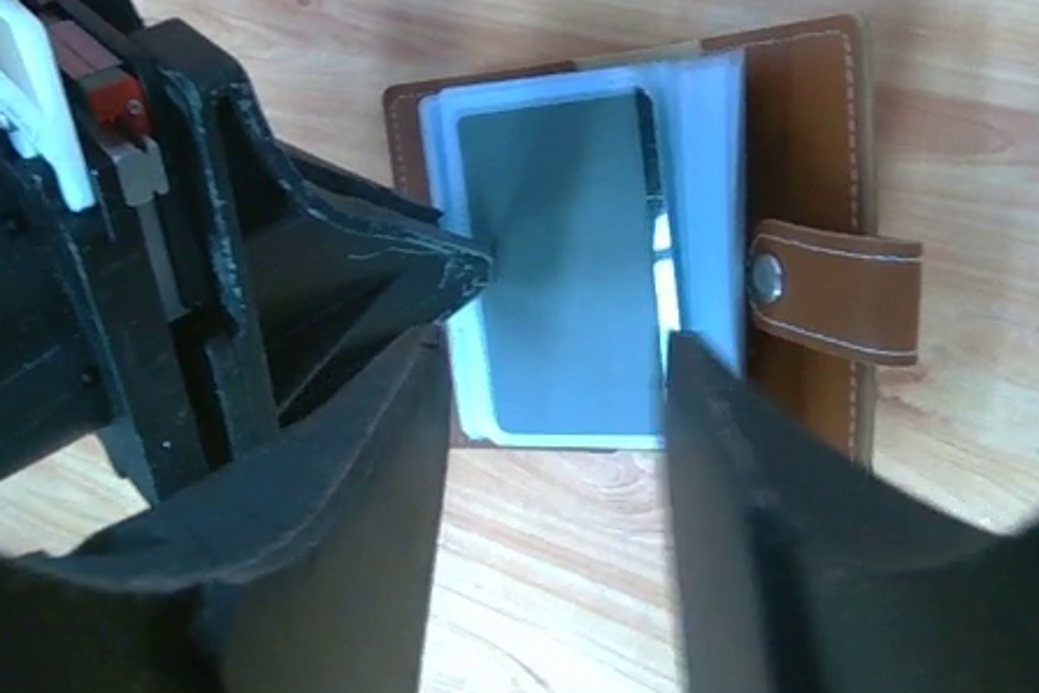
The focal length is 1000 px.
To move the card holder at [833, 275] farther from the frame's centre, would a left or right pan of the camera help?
Left.
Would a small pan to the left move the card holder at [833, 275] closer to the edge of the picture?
Yes.
